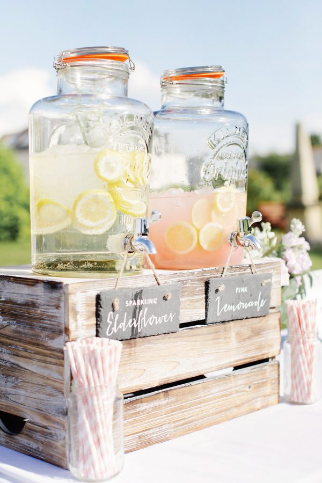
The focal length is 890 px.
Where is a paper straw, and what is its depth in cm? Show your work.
Pixel: (95, 402)
Endpoints: (93, 337), (97, 478)
Size in pixels = sqrt((97 - 93)^2 + (478 - 337)^2) = 141 px
Actual size ≈ 19.9 cm
Distance = focal length * actual size / size in pixels = 890 * 19.9 / 141 = 125.6 cm
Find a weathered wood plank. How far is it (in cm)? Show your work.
Pixel: (187, 295)
Endpoints: (69, 306), (280, 274)
Size in pixels = sqrt((280 - 69)^2 + (306 - 274)^2) = 213 px
Actual size ≈ 34.6 cm
Distance = focal length * actual size / size in pixels = 890 * 34.6 / 213 = 144.6 cm
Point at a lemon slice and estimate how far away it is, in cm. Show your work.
Pixel: (94, 210)
Endpoints: (74, 202), (116, 218)
Size in pixels = sqrt((116 - 74)^2 + (218 - 202)^2) = 45 px
Actual size ≈ 6.7 cm
Distance = focal length * actual size / size in pixels = 890 * 6.7 / 45 = 132.5 cm
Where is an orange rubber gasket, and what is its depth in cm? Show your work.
Pixel: (97, 57)
Endpoints: (63, 59), (128, 56)
Size in pixels = sqrt((128 - 63)^2 + (59 - 56)^2) = 65 px
Actual size ≈ 10.2 cm
Distance = focal length * actual size / size in pixels = 890 * 10.2 / 65 = 139.7 cm
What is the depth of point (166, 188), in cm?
151.9
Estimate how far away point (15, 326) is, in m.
1.35
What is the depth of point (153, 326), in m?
1.39
